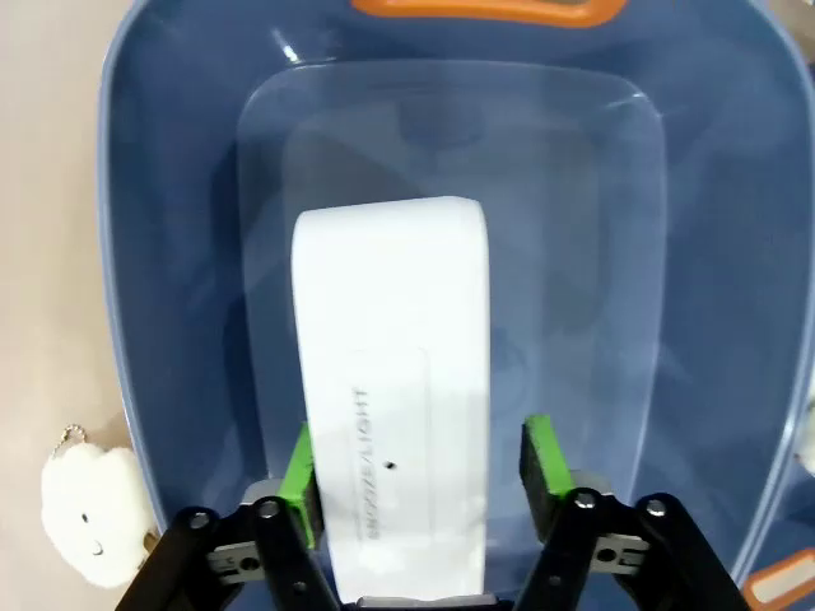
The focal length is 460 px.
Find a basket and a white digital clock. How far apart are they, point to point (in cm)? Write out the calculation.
Basket: pixel (167, 255), depth ≈ 11.7 cm
White digital clock: pixel (391, 383), depth ≈ 11.0 cm
Difference in the image plane ≈ 7.2 cm
Depth difference = 11.7 − 11.0 = 0.7 cm
Total distance = √(difference in the image plane² + depth difference²) = √(7.2² + 0.7²) = 7.2 cm
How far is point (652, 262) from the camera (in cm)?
18.4
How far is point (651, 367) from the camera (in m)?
0.20
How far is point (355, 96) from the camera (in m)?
0.16
